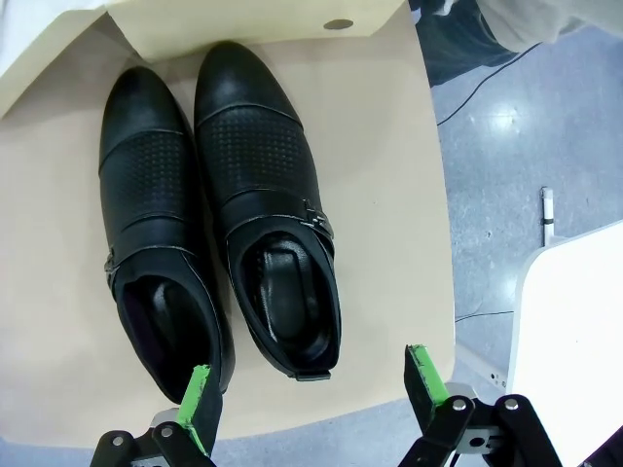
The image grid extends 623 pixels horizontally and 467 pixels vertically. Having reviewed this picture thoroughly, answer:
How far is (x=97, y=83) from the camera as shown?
0.859 feet

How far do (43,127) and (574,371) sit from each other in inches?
30.81

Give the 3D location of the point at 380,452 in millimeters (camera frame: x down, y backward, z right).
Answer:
(982, -1438, 326)

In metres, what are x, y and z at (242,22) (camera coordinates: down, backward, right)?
(-0.167, -0.229, -0.051)

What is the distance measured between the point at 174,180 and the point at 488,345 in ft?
5.41

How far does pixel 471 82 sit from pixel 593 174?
0.96m

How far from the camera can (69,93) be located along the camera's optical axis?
0.26 meters

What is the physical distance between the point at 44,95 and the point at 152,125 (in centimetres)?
15.0

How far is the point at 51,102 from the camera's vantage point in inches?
10.02

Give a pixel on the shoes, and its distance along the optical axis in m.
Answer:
(264, 195), 0.224 m

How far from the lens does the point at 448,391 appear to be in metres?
0.10

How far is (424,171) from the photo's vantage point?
0.33 m

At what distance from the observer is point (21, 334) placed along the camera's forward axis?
0.28m

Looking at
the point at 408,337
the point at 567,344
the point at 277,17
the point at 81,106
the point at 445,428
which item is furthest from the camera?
the point at 567,344

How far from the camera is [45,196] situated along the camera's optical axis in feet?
0.88

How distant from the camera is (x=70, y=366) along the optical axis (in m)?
0.29

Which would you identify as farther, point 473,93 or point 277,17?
point 473,93

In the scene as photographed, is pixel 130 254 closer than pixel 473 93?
Yes
